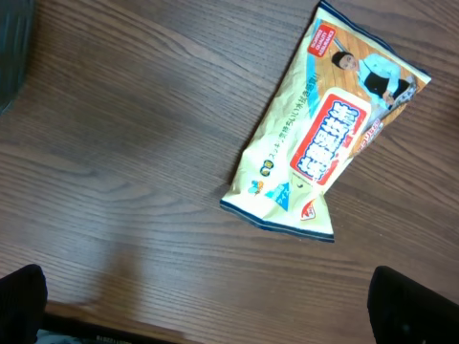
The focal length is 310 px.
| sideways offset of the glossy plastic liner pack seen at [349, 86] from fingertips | 5.6 in right |
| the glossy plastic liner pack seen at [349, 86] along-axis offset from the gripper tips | 9.4 in |
